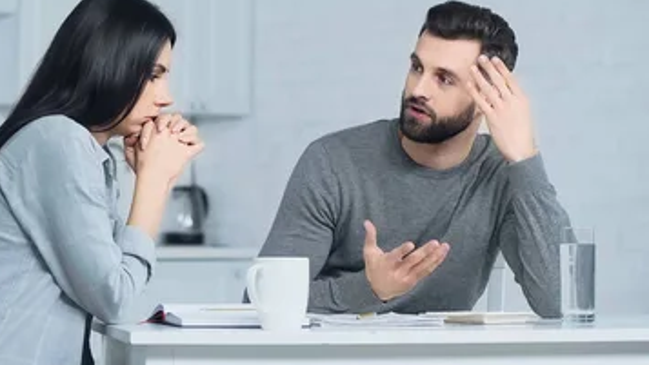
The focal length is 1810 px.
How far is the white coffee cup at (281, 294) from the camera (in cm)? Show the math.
Edges: (279, 256), (279, 331)
Actual span ~ 10.5 cm
Apparent span = 331 - 256 = 75 px
Depth = focal length * actual span / apparent span = 1810 * 10.5 / 75 = 253.4 cm
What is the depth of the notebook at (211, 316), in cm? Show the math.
Edges: (150, 316), (259, 316)
Actual span ~ 15.7 cm
Apparent span = 259 - 150 = 109 px
Depth = focal length * actual span / apparent span = 1810 * 15.7 / 109 = 260.7 cm
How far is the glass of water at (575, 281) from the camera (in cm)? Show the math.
Edges: (577, 228), (577, 323)
Actual span ~ 14.8 cm
Apparent span = 323 - 228 = 95 px
Depth = focal length * actual span / apparent span = 1810 * 14.8 / 95 = 282.0 cm
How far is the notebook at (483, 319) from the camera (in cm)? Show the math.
Edges: (428, 316), (536, 316)
Actual span ~ 16.7 cm
Apparent span = 536 - 428 = 108 px
Depth = focal length * actual span / apparent span = 1810 * 16.7 / 108 = 279.9 cm
